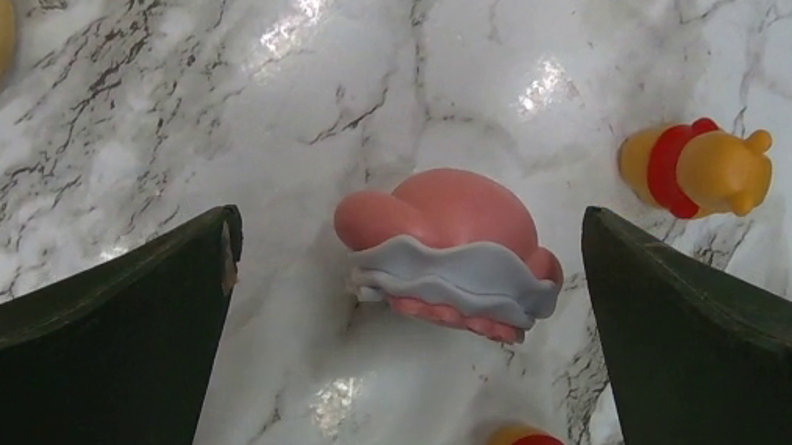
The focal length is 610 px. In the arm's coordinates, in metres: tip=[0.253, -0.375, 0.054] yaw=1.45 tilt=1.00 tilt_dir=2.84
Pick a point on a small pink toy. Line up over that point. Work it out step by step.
Small pink toy: at (447, 249)
Spot straight below the gripper: (409, 223)
Error right in the image: about 0.004 m
Error up in the image: about -0.006 m
Image right, in the arm's axes = (cos(yaw), sin(yaw)) = (cos(1.45), sin(1.45)) = (0.121, 0.993)
Image up, in the arm's axes = (-sin(yaw), cos(yaw)) = (-0.993, 0.121)
Move = error right * image right + error up * image up = 0.004 * (0.121, 0.993) + (-0.006) * (-0.993, 0.121) = (0.006, 0.003) m
New position = tip + move = (0.253, -0.375) + (0.006, 0.003) = (0.259, -0.372) m
Distance to move = sqrt(0.006^2 + 0.003^2) = 0.007 m
Lined up already (within 0.02 m)? 0.007 < 0.02, so yes
